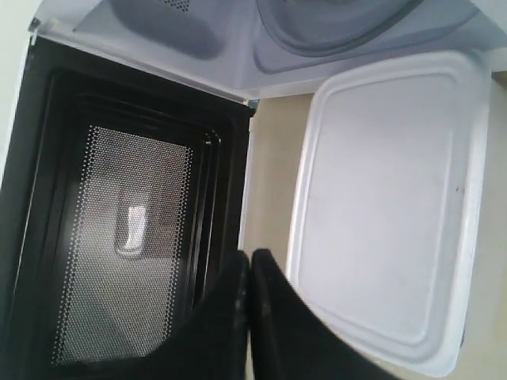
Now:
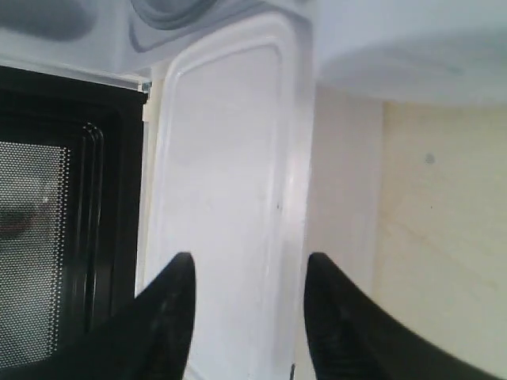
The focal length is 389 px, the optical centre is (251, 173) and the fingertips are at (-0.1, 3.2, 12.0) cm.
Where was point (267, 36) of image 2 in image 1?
[440, 67]
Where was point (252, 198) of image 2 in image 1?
[426, 185]
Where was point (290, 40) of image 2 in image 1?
[467, 71]
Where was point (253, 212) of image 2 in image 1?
[427, 196]
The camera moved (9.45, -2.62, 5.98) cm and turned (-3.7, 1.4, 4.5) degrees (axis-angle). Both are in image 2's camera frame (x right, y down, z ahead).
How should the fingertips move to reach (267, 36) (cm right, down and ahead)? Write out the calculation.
Same point in image 1: (440, 67)
Lens distortion: small
With the camera's turn undone = (440, 67) rotated by (3.7, -1.4, -4.5) degrees = (422, 26)
Parallax in x = 422 - 267 = 155 px
Pixels from centre = 422 - 251 = 171 px
Depth = (focal length * move right - pixels from centre * move ahead) / parallax = (389 * 9.45 - 171 * 5.98) / 155 = (3676.05 - 1022.58) / 155 = 2653.47 / 155 = 17.1 cm
Right of the camera = (x - centre x) * depth / focal length = (267 - 251) * 17.1 / 389 = 0.7 cm
Down from the camera = (y - centre y) * depth / focal length = (36 - 173) * 17.1 / 389 = -6.0 cm
Offset = (right, down, depth) - fingertips = (0.7, -6.0, 17.1) - (-0.1, 3.2, 12.0) = (0.8, -9.2, 5.1) cm
Between the fingers? no
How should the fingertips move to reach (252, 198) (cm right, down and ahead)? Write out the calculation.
Same point in image 1: (426, 185)
Lens distortion: small
With the camera's turn undone = (426, 185) rotated by (3.7, -1.4, -4.5) degrees = (414, 147)
Parallax in x = 414 - 252 = 162 px
Pixels from centre = 414 - 251 = 163 px
Depth = (focal length * move right - pixels from centre * move ahead) / parallax = (389 * 9.45 - 163 * 5.98) / 162 = (3676.05 - 974.74) / 162 = 2701.31 / 162 = 16.7 cm
Right of the camera = (x - centre x) * depth / focal length = (252 - 251) * 16.7 / 389 = 0.0 cm
Down from the camera = (y - centre y) * depth / focal length = (198 - 173) * 16.7 / 389 = 1.1 cm
Offset = (right, down, depth) - fingertips = (0.0, 1.1, 16.7) - (-0.1, 3.2, 12.0) = (0.1, -2.1, 4.7) cm
Between the fingers? no
